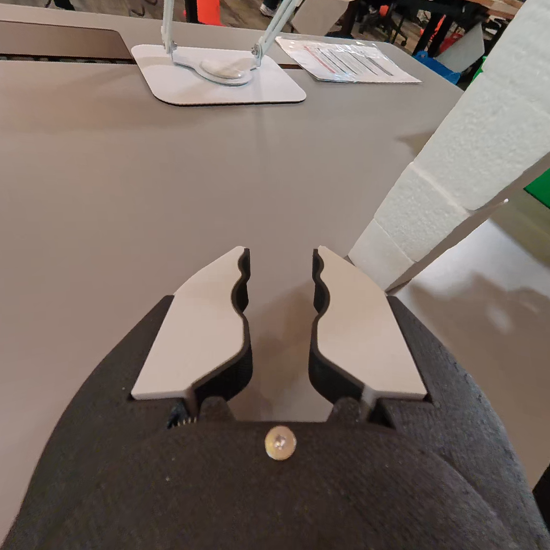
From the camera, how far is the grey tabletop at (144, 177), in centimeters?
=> 24.4cm
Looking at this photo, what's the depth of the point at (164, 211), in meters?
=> 0.227m
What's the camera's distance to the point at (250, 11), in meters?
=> 2.903m
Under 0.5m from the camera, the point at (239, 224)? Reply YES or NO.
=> YES
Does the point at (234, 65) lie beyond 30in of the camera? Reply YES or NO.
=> NO
